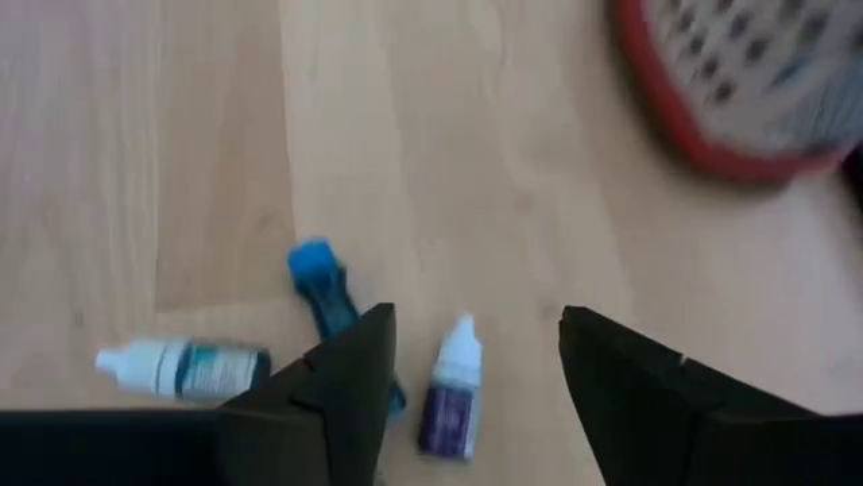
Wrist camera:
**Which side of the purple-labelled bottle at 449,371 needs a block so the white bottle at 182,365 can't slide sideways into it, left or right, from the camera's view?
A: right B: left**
B

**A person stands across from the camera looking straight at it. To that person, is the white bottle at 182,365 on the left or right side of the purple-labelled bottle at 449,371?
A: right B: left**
A

